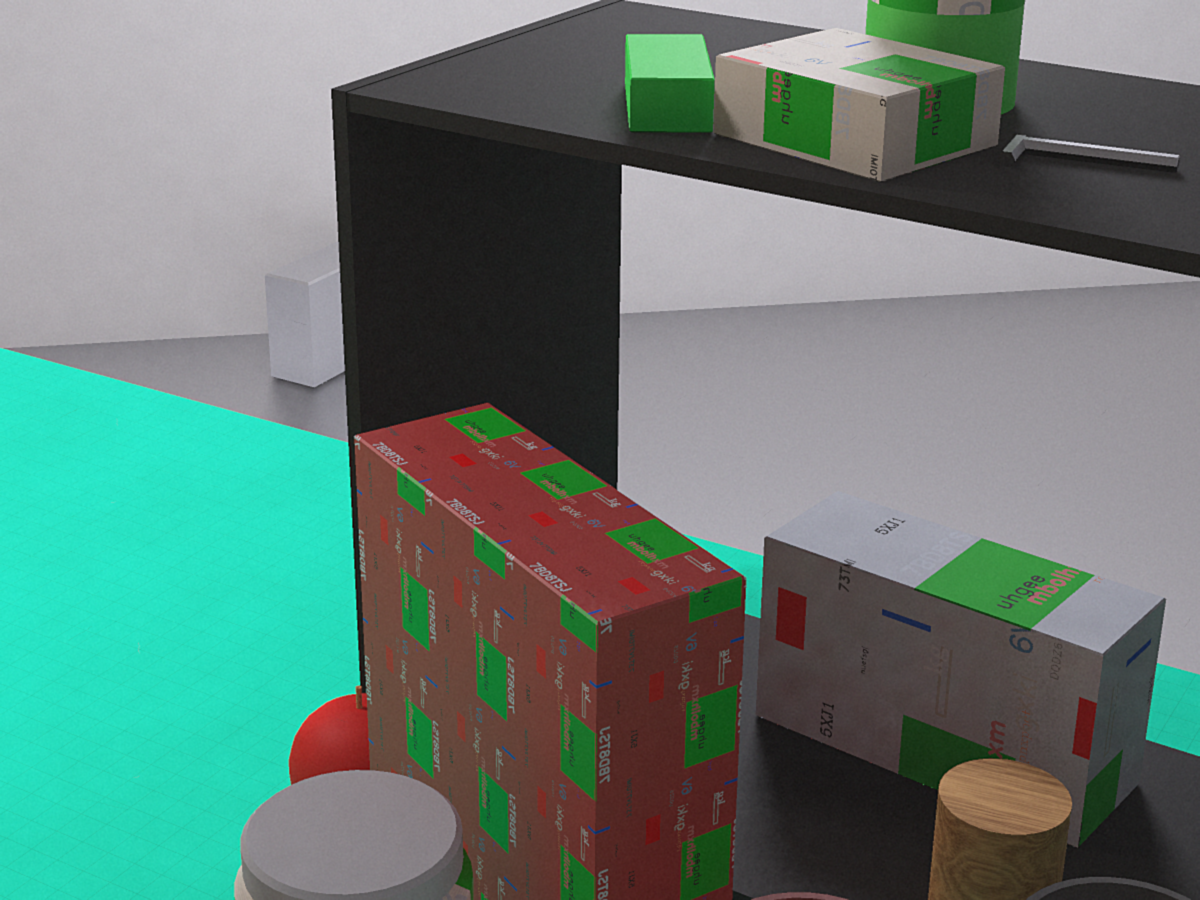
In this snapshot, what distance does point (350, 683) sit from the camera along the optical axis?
3.233 feet

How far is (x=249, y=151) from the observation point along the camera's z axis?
144.34 inches

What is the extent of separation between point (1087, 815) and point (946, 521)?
7.528ft

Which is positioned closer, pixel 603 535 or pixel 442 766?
pixel 603 535

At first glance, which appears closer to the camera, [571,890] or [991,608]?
[571,890]

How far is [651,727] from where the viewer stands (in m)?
0.648

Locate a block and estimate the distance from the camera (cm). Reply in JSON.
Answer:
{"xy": [669, 84], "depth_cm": 73.2}

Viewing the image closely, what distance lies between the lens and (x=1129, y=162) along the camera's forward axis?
704mm

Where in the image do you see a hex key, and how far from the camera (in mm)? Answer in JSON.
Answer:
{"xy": [1087, 154], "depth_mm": 709}

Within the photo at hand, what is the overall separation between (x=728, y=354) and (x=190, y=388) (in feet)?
3.252

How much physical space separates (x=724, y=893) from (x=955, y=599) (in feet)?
0.693

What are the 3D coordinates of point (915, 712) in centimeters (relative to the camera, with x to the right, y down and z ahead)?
(14.0, 11.6, 88.5)

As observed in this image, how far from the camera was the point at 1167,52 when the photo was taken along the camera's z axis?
3906mm

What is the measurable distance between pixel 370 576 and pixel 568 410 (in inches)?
9.88

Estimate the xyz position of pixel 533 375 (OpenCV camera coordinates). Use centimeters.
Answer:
(-3.2, -3.6, 95.7)

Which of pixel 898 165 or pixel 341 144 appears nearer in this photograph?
pixel 898 165

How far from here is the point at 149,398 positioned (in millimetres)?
1302

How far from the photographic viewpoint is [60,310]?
3728 mm

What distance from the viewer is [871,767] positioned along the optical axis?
35.80 inches
